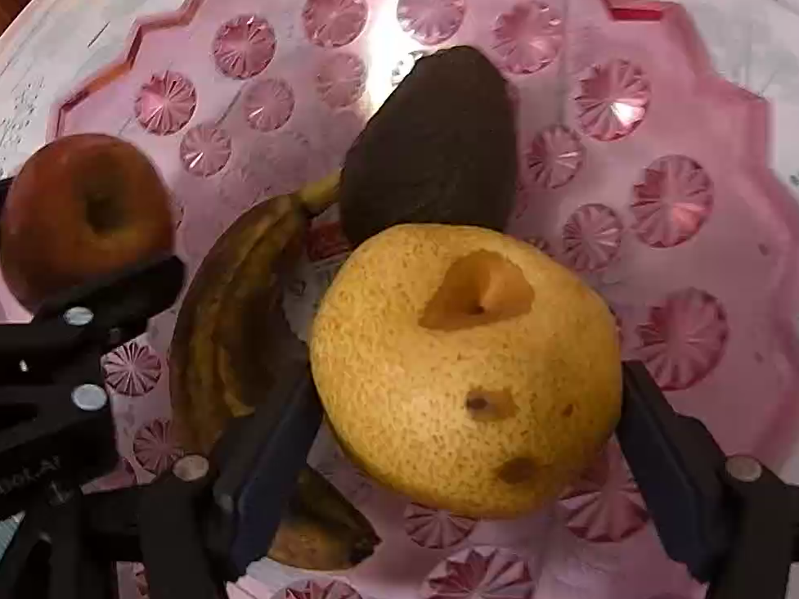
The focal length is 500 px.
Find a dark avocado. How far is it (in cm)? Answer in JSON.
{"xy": [438, 153], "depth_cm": 14.5}
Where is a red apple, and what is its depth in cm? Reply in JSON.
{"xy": [88, 208], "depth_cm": 11.7}
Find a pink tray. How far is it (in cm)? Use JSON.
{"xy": [248, 90], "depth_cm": 19.8}
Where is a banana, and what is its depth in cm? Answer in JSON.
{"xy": [234, 344], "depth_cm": 14.2}
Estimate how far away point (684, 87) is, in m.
0.141
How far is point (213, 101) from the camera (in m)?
0.194
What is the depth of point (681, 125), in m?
0.142
